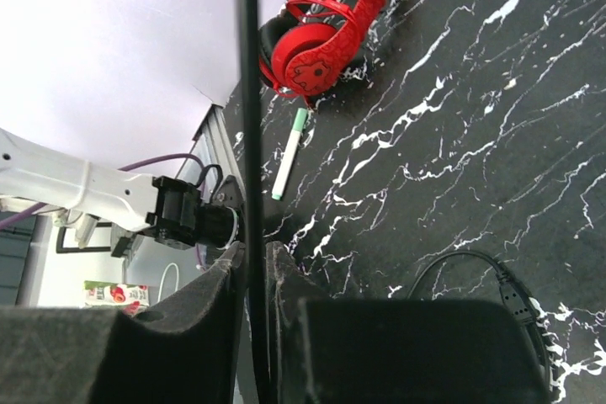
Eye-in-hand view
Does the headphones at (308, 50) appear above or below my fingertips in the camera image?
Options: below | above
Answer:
above
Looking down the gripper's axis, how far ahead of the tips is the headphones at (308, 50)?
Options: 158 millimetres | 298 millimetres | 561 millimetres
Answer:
298 millimetres
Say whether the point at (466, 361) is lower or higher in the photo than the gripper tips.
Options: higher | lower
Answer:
lower
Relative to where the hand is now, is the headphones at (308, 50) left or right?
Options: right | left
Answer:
right
